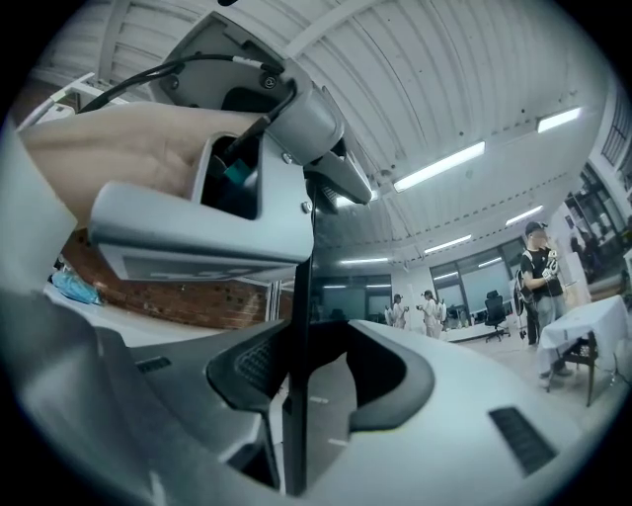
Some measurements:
Query: Estimate the camera's range to the spot at (412, 200). Give it in cm. Leave out the unit.
Result: 229
Query: Which is more close to camera, the spot at (281, 303) or the spot at (428, 203)?
Result: spot at (281, 303)
Query: dist the spot at (388, 149) to the spot at (376, 120)? Give it in cm. Leave out the unit.
Result: 41
